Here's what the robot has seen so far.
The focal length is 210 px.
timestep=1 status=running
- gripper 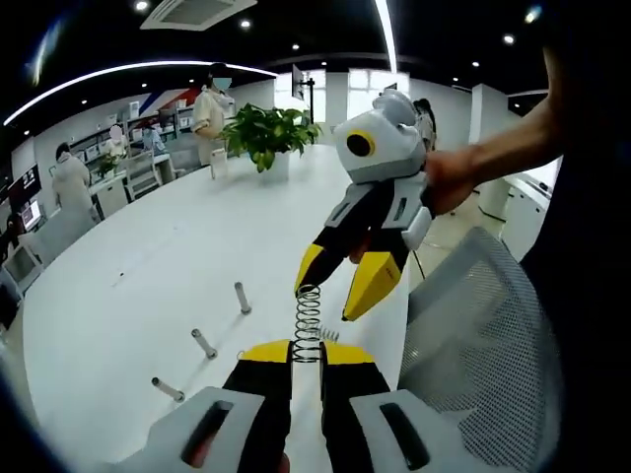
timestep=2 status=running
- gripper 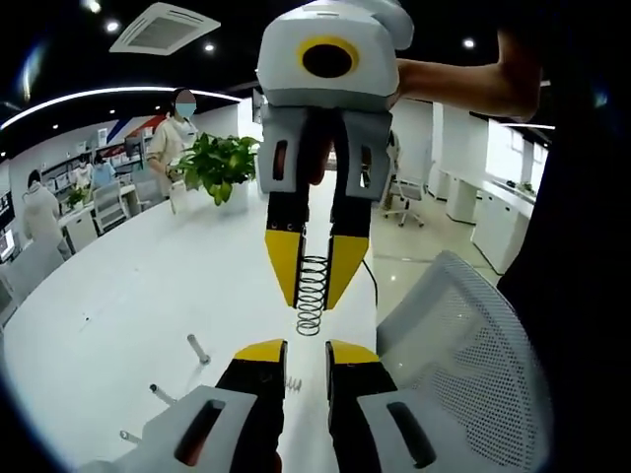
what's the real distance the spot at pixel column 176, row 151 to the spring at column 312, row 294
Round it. roughly 153 cm
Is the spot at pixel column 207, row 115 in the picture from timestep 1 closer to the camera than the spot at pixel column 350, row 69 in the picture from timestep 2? no
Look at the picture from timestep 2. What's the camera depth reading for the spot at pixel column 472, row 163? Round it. roughly 322 cm
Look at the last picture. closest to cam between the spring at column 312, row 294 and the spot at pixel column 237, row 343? the spring at column 312, row 294
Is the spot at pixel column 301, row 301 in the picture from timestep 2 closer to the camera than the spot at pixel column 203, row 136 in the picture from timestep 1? yes
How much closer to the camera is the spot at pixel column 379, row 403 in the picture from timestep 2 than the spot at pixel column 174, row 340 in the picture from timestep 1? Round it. 19 cm
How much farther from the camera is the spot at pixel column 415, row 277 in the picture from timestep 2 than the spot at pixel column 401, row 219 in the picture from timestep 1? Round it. 159 cm
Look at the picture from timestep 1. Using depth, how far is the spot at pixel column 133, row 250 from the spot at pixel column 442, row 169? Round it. roughly 68 cm
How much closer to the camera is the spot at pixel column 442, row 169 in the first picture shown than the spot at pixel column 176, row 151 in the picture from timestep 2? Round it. 95 cm
